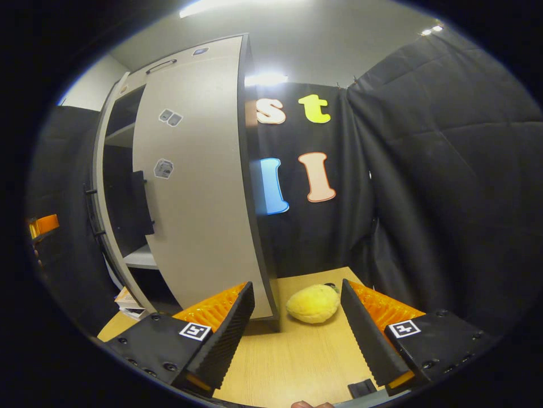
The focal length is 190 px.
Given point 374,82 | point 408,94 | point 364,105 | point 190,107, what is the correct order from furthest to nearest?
point 364,105
point 374,82
point 408,94
point 190,107

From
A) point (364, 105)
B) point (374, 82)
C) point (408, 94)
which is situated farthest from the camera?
point (364, 105)

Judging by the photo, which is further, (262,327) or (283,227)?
(283,227)

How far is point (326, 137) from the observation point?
97.2cm

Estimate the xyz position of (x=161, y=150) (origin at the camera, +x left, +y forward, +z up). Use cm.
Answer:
(23.3, 30.9, 12.5)

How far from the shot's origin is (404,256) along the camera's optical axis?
0.695 m

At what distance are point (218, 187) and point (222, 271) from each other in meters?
0.211

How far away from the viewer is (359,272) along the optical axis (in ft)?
3.127

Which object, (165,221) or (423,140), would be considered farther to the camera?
(423,140)

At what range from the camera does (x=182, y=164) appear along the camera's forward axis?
1.061 feet

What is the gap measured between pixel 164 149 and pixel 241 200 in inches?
8.22

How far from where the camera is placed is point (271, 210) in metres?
0.840

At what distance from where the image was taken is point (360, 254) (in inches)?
38.53

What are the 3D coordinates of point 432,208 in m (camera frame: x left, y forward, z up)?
(-0.649, 0.513, -0.015)

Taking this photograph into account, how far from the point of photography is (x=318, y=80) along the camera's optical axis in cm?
106.4

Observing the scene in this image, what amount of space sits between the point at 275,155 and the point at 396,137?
0.623m

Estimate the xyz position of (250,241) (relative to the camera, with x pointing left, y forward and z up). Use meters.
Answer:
(0.046, 0.371, -0.088)

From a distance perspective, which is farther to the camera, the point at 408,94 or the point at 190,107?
the point at 408,94

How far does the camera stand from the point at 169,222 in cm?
33.6

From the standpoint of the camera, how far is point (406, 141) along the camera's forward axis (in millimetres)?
586

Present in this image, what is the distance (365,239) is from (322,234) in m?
0.297

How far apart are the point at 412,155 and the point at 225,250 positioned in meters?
0.814

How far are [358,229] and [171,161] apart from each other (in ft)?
3.290
